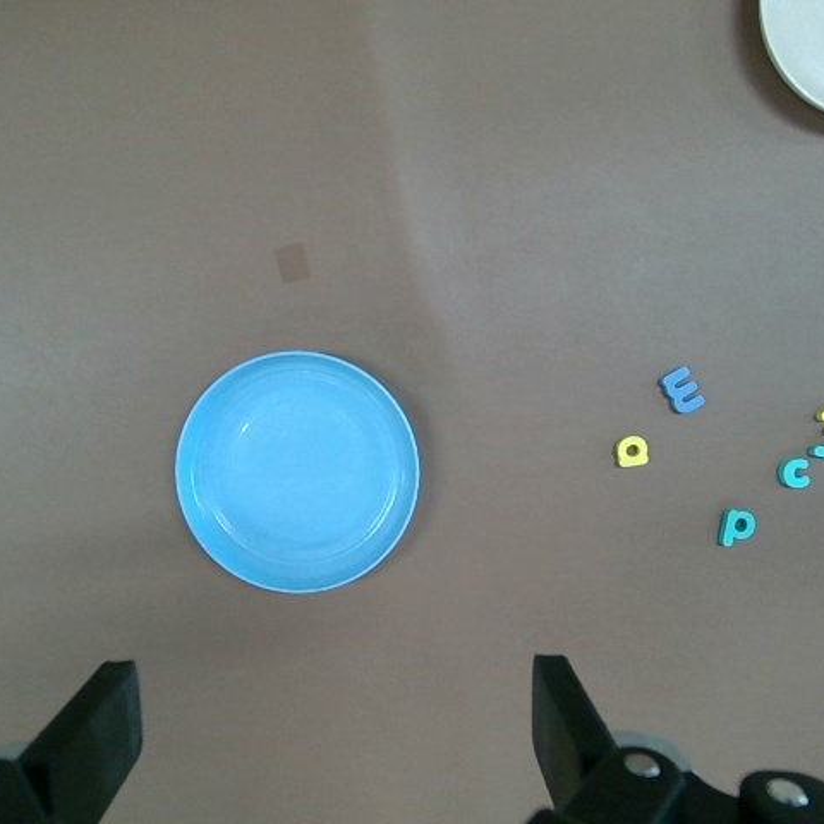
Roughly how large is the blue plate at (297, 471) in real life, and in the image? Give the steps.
Real span ≈ 19.8 cm
Edge pixels: (175, 472), (419, 472)
Apparent span = 419 − 175 = 244 px
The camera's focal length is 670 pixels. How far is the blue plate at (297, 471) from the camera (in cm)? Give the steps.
Distance = focal length × real span ÷ apparent span = 670 × 19.8 ÷ 244 = 54.4 cm
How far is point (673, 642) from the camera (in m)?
0.573
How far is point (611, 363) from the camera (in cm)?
55.5
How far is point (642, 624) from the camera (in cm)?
57.2
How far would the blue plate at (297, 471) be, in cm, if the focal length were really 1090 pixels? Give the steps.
Distance = focal length × real span ÷ apparent span = 1090 × 19.8 ÷ 244 = 88.5 cm
